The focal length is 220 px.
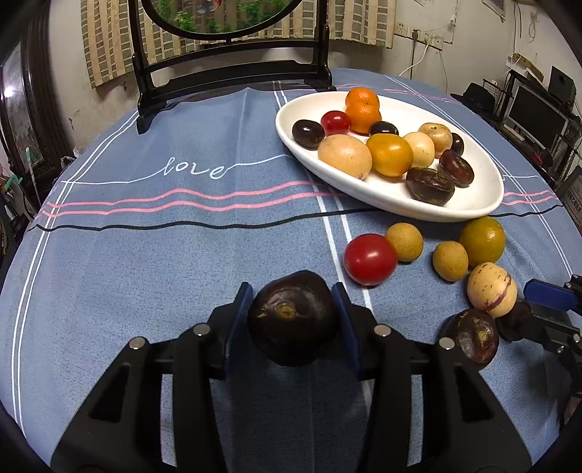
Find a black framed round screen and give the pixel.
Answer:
(233, 69)

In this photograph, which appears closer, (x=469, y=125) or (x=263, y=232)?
(x=263, y=232)

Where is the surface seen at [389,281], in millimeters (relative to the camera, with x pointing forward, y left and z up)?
(131, -63, -32)

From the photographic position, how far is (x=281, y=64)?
0.34 meters

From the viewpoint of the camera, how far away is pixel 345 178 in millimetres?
135

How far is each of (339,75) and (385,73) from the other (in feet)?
2.35

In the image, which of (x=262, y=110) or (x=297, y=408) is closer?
(x=297, y=408)

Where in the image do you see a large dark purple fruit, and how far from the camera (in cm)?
[293, 324], 9.3 cm

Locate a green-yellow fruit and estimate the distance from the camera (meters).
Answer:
(483, 241), 0.112 meters

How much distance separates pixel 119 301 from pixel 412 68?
4.580ft

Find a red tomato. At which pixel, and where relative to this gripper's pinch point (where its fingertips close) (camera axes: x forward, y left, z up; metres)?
[370,259], offset (-0.014, -0.044, 0.019)

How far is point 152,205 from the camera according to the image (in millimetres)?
165

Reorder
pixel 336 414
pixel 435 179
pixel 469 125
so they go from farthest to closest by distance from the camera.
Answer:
pixel 469 125, pixel 435 179, pixel 336 414

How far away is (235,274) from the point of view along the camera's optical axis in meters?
0.13

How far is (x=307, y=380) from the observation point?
0.09 m

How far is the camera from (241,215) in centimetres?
16.0

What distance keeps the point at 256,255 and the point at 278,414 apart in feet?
0.31

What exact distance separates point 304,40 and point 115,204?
15.92 inches

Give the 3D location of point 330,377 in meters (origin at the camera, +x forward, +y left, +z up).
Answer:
(0.094, -0.020, -0.074)

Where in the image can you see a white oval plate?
[484,197]

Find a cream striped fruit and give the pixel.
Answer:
(492, 289)

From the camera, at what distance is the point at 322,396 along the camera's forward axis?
0.285ft

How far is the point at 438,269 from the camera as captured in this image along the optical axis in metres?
0.12
